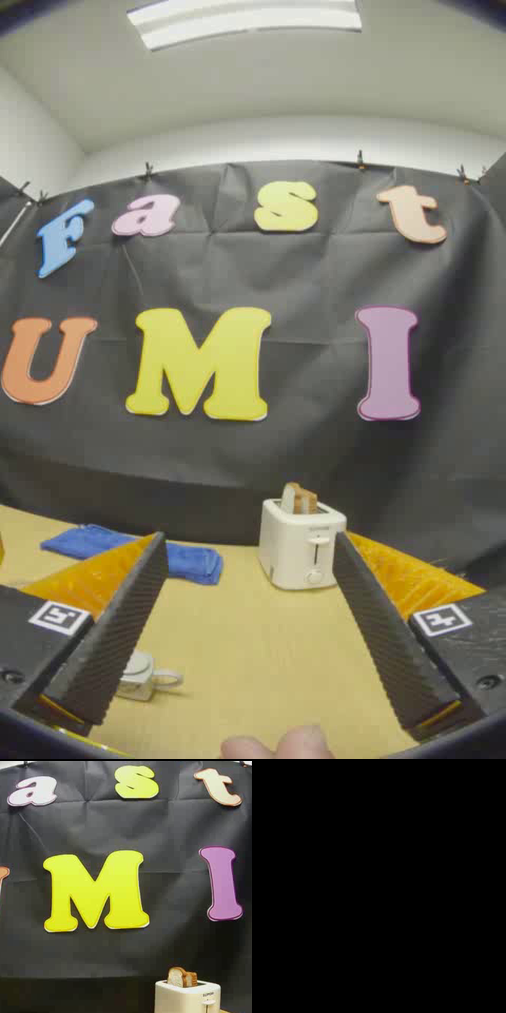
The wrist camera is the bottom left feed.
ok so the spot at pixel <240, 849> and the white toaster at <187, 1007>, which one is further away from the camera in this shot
The spot at pixel <240, 849>
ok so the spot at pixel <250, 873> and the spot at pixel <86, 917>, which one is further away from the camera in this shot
The spot at pixel <250, 873>
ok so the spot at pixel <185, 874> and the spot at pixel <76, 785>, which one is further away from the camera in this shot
The spot at pixel <76, 785>
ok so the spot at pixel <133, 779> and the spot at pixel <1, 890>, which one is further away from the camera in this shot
The spot at pixel <133, 779>
